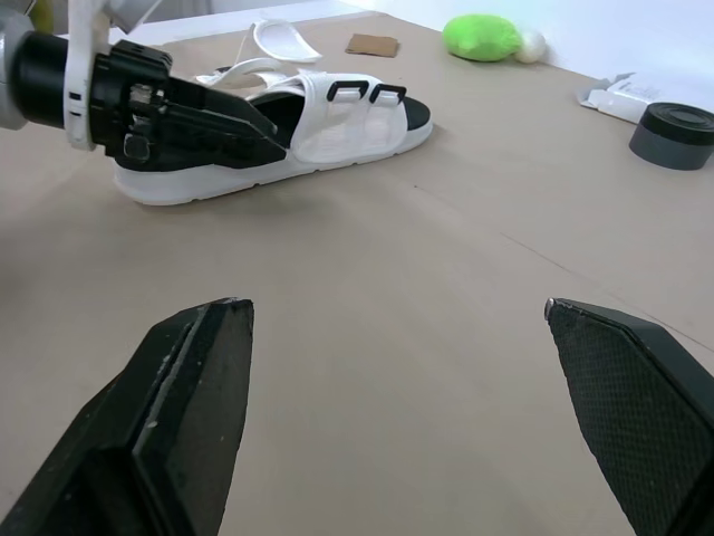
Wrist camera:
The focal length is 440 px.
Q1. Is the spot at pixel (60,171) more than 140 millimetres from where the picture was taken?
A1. yes

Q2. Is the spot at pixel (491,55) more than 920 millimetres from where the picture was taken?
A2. no

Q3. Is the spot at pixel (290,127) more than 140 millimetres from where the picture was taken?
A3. yes

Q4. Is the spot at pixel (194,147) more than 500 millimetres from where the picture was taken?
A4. no

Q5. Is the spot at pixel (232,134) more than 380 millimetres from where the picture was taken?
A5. no

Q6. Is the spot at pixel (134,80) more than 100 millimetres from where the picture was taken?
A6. yes

